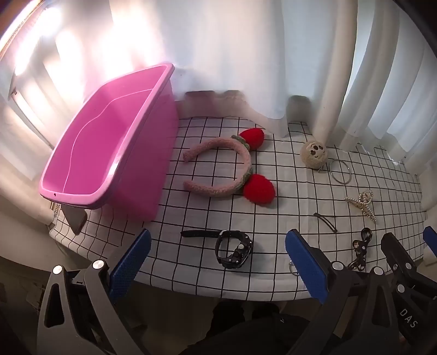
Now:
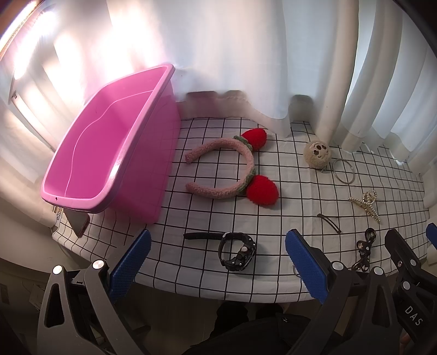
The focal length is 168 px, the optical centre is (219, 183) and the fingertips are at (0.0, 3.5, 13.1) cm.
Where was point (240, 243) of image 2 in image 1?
[237, 241]
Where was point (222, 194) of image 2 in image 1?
[219, 193]
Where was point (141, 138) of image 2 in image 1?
[140, 135]
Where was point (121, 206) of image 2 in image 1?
[119, 202]
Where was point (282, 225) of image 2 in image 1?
[279, 224]
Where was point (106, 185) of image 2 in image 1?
[105, 182]
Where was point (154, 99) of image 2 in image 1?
[153, 98]
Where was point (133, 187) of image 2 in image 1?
[131, 184]
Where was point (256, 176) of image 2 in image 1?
[253, 175]
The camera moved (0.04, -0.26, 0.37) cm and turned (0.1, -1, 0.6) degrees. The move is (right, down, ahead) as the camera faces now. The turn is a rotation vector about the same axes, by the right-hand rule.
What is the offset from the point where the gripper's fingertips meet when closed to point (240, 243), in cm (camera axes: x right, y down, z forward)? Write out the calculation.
In image 1: (237, 241)
Lens distortion: small
Without the rotation = (237, 241) rotated by (-0.1, 1, -0.6) degrees = (241, 241)
Disparity in y = 241 - 243 = -2 px, too small to triangulate
Depth ≈ 30.7 cm
Right of the camera ≈ 4.2 cm
Down from the camera ≈ 11.7 cm
Offset = (right, down, depth) - fingertips = (4.2, 11.7, 30.7) - (0.0, 3.5, 13.1) = (4.2, 8.2, 17.6) cm
Between the fingers? no
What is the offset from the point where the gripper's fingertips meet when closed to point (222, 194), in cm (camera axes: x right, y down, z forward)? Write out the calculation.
In image 1: (219, 193)
Lens distortion: small
Without the rotation = (219, 193) rotated by (-0.1, 1, -0.6) degrees = (222, 193)
Disparity in y = 193 - 194 = -1 px, too small to triangulate
Depth ≈ 33.1 cm
Right of the camera ≈ 0.7 cm
Down from the camera ≈ 2.3 cm
Offset = (right, down, depth) - fingertips = (0.7, 2.3, 33.1) - (0.0, 3.5, 13.1) = (0.7, -1.2, 20.0) cm
Between the fingers? no
